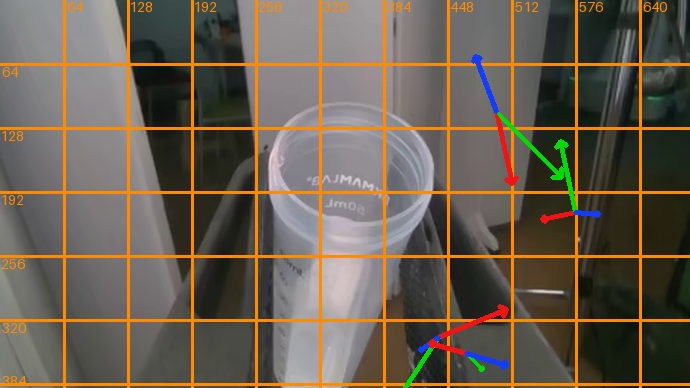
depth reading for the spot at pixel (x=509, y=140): 1.82 metres.
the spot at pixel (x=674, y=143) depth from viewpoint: 2.90 metres.
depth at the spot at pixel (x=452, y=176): 1.84 metres.
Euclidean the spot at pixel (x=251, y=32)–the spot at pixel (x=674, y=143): 2.74 metres.
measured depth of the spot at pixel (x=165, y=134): 2.96 metres.
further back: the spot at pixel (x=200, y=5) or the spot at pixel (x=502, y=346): The spot at pixel (x=200, y=5).
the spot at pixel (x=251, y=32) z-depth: 1.12 metres.
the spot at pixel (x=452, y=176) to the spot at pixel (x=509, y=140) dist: 0.24 metres.
